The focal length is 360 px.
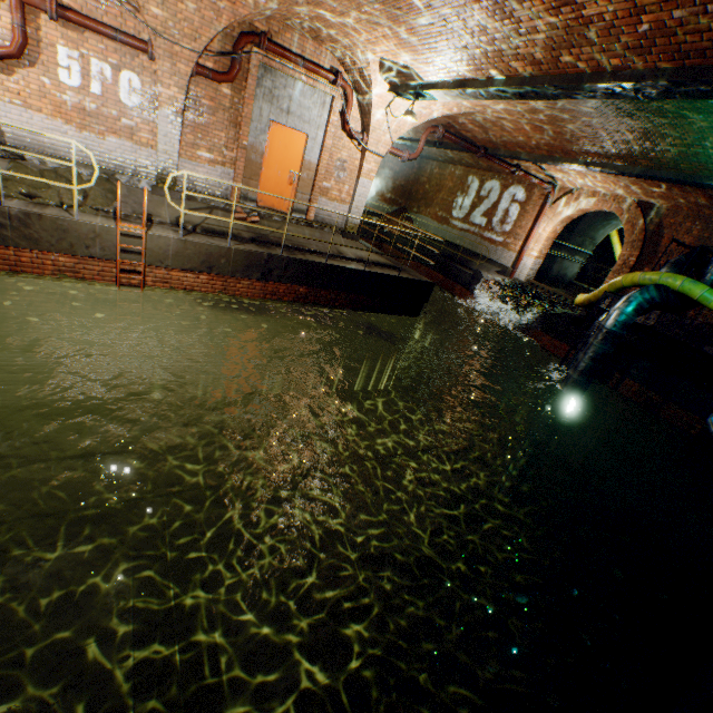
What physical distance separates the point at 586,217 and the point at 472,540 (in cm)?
1546

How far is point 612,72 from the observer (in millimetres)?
4863

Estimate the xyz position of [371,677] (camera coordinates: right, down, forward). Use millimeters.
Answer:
(261, 5585, 6195)

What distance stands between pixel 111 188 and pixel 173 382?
468 centimetres

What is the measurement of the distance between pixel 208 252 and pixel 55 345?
148 inches

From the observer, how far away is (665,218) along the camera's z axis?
40.0 feet

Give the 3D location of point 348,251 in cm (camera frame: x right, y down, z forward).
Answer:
(-26, -329, 1116)

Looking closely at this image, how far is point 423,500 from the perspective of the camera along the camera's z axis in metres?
10.5

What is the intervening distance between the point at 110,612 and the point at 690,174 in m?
14.4

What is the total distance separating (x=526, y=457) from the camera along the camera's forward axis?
35.3ft

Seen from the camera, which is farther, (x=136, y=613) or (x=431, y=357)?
(x=431, y=357)

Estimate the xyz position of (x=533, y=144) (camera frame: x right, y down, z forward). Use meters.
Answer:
(5.19, -6.24, 10.48)

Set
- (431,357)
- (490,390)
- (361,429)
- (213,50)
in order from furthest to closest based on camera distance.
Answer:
1. (431,357)
2. (490,390)
3. (361,429)
4. (213,50)

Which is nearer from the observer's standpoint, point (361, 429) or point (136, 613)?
point (136, 613)

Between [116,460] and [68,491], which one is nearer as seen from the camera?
[68,491]

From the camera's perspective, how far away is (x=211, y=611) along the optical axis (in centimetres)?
640

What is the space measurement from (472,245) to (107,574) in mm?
19170

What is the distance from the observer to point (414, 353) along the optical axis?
725 inches

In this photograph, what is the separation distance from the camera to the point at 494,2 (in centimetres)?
479

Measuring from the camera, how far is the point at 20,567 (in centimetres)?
619

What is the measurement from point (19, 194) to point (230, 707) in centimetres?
955

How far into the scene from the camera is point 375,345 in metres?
12.0

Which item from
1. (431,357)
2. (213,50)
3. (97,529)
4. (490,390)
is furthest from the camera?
(431,357)
